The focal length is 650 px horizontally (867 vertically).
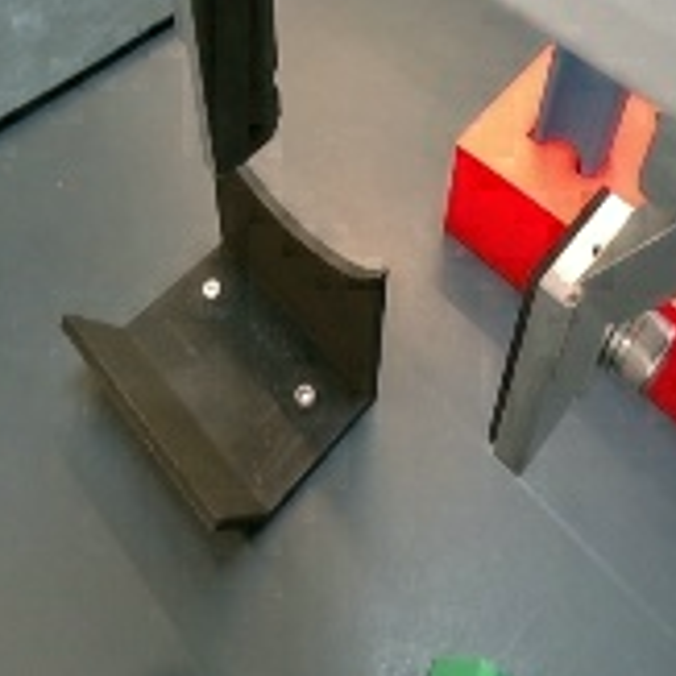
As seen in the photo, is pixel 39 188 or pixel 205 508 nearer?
pixel 205 508

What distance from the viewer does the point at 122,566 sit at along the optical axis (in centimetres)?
29.6

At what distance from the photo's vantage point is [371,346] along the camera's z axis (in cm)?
31.1

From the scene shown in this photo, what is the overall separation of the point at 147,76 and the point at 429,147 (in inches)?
8.11

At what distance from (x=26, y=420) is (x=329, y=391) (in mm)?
157

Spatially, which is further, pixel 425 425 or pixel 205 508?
pixel 425 425

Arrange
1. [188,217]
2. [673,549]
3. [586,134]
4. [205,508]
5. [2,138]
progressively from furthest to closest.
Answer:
[2,138] > [188,217] > [586,134] > [673,549] > [205,508]

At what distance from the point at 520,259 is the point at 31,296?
0.28m

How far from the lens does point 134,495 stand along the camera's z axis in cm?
31.4

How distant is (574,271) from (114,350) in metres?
0.26

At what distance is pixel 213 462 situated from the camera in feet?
1.01

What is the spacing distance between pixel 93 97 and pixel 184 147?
80 mm

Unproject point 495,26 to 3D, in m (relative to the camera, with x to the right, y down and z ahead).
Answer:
(0.122, -0.180, 0.511)

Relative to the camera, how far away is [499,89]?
47.4 cm

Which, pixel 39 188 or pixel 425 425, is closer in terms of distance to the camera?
pixel 425 425

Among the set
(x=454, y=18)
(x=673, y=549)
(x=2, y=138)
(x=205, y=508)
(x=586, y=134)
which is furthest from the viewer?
(x=454, y=18)

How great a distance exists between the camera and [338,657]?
0.28m

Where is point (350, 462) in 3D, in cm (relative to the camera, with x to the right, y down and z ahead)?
(0.6, 4.7, 32.5)

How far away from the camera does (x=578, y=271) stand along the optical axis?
111mm

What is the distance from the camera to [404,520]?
1.016ft

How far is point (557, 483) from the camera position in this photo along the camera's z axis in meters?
0.32

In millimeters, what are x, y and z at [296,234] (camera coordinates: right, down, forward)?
(-20, -38, 320)

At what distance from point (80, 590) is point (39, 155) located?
23.9 centimetres
